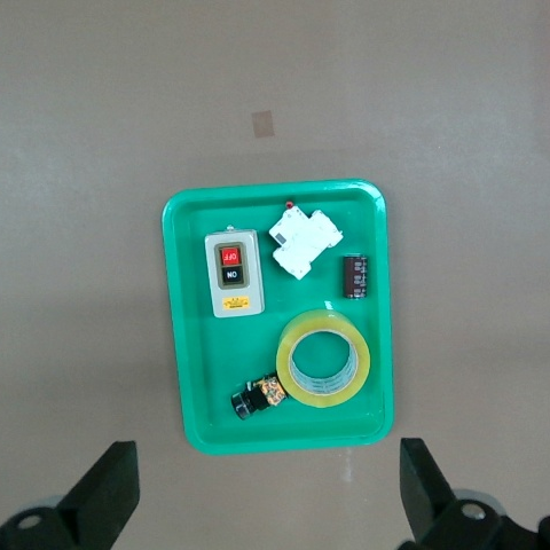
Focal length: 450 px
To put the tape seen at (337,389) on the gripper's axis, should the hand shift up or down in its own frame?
Down.
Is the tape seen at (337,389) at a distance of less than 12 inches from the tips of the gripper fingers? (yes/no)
No.
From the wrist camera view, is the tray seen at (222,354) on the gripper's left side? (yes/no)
Yes.
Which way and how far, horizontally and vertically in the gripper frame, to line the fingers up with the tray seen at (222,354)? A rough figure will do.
Left: 3 inches, then down: 3 inches.
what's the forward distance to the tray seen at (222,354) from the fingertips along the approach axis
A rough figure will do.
16 inches.
